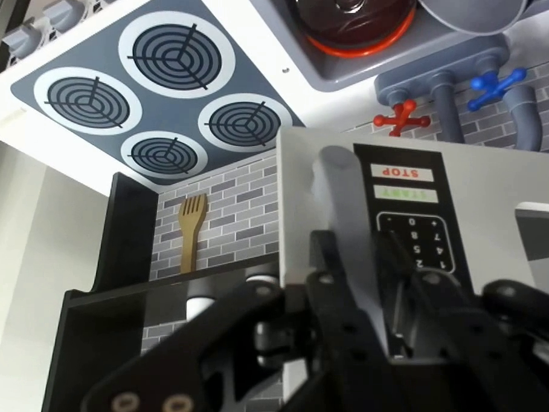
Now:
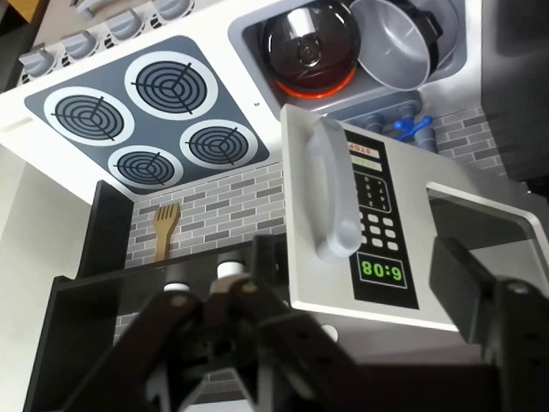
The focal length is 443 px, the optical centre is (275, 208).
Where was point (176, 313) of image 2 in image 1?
on the gripper
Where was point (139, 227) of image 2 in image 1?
[165, 223]
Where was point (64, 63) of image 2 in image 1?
[51, 38]
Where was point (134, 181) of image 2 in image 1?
[154, 171]
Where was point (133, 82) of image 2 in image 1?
[130, 56]
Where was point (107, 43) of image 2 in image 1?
[95, 9]
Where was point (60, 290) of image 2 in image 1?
[71, 306]
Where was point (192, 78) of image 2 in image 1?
[200, 44]
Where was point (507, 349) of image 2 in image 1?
on the gripper
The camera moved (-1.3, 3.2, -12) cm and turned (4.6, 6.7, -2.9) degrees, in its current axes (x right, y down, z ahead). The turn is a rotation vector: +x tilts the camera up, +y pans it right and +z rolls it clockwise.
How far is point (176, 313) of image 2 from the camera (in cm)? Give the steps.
In image 1: it moves with the camera, so can't triangulate
Estimated depth ~ 10.9 cm
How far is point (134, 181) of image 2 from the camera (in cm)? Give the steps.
In image 1: (154, 171)
Lens distortion: small
Corrected for the turn = (154, 171) rotated by (-4.6, -6.7, 2.9) degrees = (98, 198)
Parallax in x = 98 - 134 = -36 px
Pixels from centre = 98 - 275 = -177 px
Depth = (focal length * move right - pixels from centre * move ahead) / parallax = (443 * (-1.3) - (-177) * (-12)) / (-36) = (-575.9 - 2124) / (-36) = -2699.9 / (-36) = 75.0 cm
